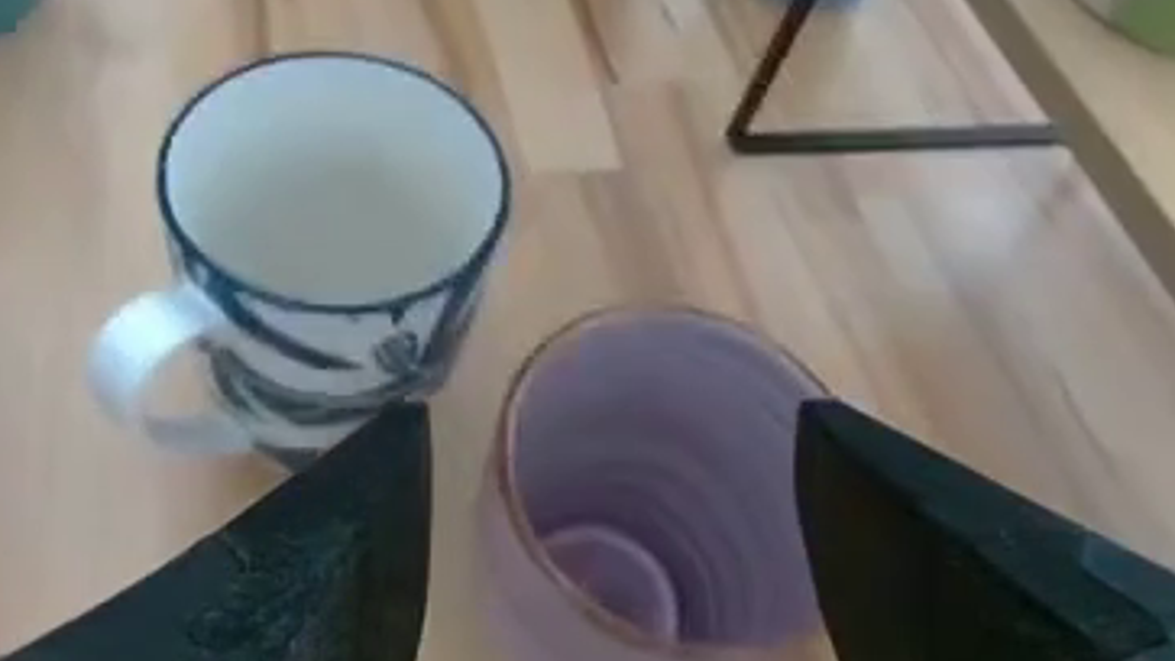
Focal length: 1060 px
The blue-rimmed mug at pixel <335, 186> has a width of 78 mm.
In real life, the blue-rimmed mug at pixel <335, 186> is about 118 mm long.
